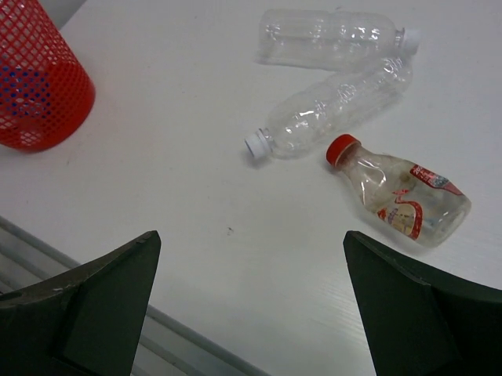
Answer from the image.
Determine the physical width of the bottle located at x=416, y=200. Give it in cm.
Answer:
Somewhere near 6.6 centimetres.
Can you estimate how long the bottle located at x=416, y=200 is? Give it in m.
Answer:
0.149 metres end to end.
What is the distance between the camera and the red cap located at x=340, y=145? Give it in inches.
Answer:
It's about 13.5 inches away.
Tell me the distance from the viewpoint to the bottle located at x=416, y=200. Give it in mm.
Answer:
Approximately 292 millimetres.
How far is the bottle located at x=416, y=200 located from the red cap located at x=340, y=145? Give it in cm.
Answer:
I'd say 9.8 centimetres.
